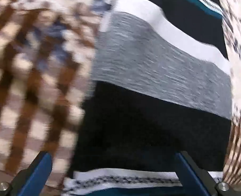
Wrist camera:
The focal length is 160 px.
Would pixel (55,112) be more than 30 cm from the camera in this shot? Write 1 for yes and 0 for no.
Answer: 0
